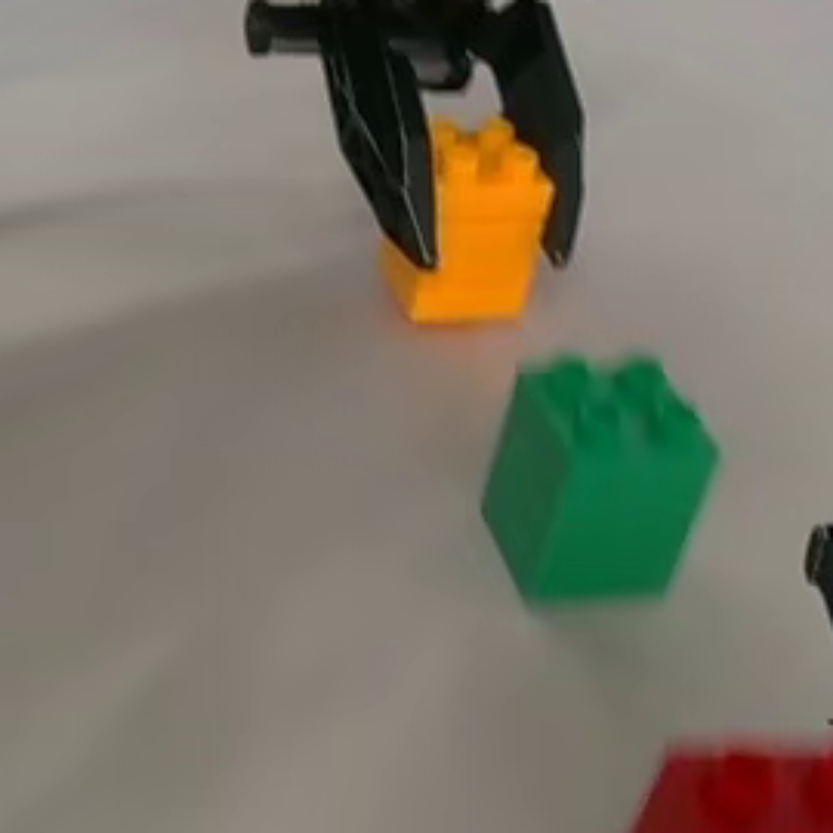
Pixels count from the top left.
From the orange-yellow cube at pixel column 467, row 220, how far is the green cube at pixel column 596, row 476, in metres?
Around 0.105 metres.

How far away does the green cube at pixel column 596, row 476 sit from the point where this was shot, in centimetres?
22.4 centimetres, roughly.

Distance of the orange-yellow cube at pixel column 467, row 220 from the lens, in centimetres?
Close to 30.6 centimetres.

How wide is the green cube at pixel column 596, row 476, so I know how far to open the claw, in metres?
Something like 0.047 metres.

